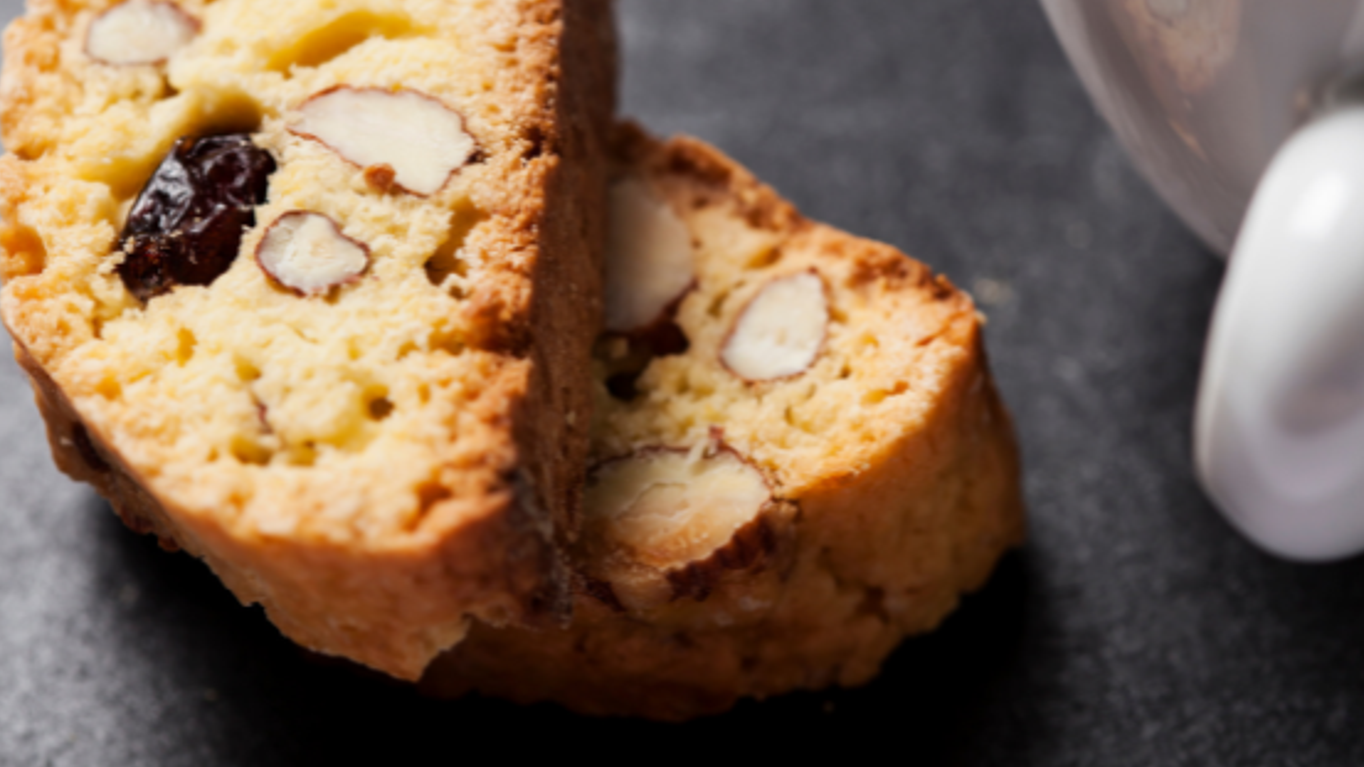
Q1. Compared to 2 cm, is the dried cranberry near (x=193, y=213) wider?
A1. No.

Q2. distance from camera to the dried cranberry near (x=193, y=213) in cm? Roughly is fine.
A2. About 24 cm.

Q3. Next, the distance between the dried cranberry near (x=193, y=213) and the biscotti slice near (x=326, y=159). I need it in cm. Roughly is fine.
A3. About 1 cm.

